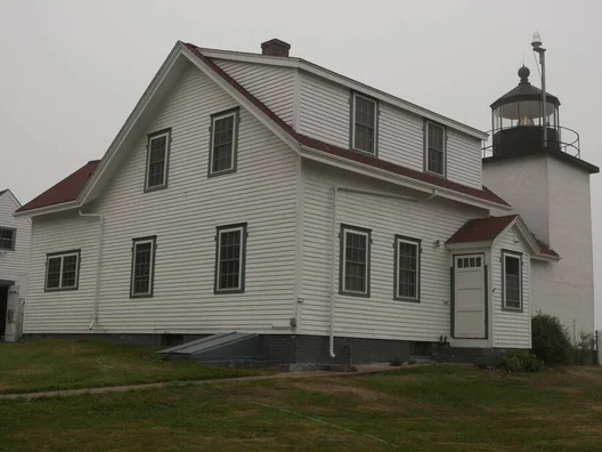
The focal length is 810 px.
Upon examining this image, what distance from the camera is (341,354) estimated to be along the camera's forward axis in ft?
63.4

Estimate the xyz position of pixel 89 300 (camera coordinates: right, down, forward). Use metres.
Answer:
(-6.49, 2.29, 24.86)

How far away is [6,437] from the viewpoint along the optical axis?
32.8ft

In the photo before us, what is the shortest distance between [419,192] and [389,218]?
1.34 meters

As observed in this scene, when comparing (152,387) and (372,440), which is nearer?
(372,440)

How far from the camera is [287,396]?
13.8m

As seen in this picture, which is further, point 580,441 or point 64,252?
point 64,252

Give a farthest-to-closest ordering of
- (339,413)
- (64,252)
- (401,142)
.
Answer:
(64,252) → (401,142) → (339,413)

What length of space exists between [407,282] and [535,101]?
12838mm

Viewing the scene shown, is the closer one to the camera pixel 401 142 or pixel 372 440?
pixel 372 440

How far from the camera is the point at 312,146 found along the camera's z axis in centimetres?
1842

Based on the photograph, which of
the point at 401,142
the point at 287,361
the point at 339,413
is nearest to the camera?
the point at 339,413

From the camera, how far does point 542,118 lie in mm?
30131

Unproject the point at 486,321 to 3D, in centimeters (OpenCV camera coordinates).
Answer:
(498, 256, 2167)

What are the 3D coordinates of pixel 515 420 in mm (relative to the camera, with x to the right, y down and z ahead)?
(3578, 3237, 13411)

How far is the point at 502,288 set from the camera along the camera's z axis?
22.2 m

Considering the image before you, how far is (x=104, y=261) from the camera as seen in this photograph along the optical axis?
80.4ft

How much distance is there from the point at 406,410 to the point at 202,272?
27.8 ft

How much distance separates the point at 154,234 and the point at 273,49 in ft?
20.0

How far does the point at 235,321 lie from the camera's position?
64.1 feet

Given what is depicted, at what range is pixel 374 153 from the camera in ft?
70.2

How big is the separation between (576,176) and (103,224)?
17258mm

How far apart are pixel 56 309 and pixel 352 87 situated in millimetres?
12469
